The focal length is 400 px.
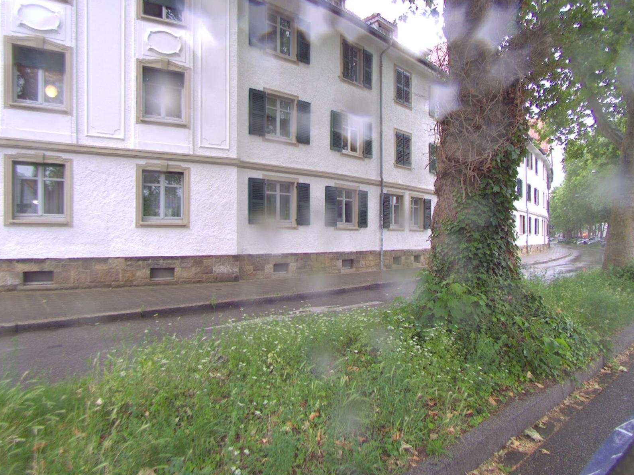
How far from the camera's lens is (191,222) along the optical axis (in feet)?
40.1

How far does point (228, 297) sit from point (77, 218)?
5.04m

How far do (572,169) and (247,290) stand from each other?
71381 mm

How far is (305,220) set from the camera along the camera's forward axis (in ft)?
48.1

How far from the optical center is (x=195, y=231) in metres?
12.3

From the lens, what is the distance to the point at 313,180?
1497 centimetres

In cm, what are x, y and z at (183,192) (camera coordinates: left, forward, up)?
(413, 1216, 135)

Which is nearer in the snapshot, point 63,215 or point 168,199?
point 63,215

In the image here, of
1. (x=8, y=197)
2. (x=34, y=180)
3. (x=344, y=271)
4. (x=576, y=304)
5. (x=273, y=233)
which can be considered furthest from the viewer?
(x=344, y=271)

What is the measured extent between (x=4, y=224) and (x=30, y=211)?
808 mm

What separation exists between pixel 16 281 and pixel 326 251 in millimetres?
9678

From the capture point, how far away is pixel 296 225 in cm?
1446

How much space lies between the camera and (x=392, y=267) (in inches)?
718

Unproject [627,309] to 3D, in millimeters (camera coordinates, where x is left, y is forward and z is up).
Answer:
(-4329, 5603, -969)

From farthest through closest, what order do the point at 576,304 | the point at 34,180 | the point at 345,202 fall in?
the point at 345,202, the point at 34,180, the point at 576,304

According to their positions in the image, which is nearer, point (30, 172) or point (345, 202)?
point (30, 172)

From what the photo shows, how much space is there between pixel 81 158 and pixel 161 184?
2.20m

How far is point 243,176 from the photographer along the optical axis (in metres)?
13.2

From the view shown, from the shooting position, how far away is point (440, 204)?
5103 mm

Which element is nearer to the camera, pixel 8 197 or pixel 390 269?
pixel 8 197

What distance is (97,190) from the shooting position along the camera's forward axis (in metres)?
11.1

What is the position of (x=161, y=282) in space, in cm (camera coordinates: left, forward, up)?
(464, 1173, -130)

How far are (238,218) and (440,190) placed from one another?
356 inches
